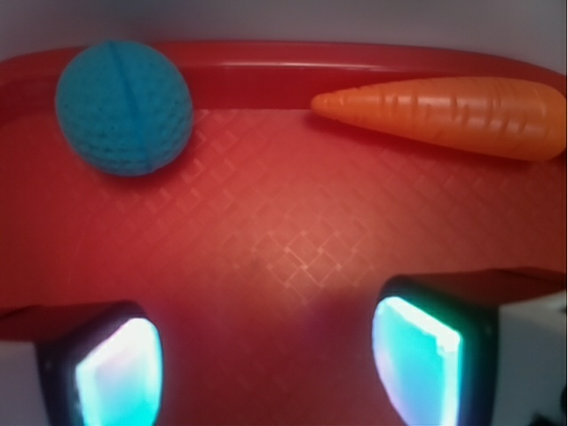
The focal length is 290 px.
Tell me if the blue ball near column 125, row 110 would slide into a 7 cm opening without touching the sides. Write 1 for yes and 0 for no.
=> 1
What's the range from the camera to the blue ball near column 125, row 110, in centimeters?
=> It's about 8.1 cm away.
